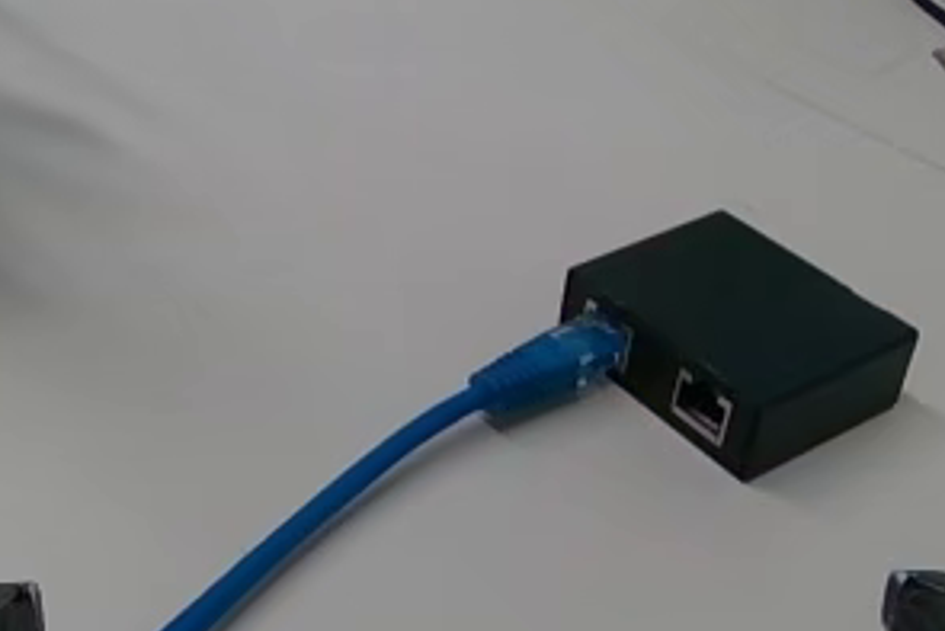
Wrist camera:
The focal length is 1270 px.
Prompt: Determine whether the small black box is narrower than 2 centimeters.
[A] Yes [B] No
Response: [B]

Prompt: depth from camera for the small black box
[A] 45 centimeters [B] 24 centimeters [C] 86 centimeters
Response: [B]

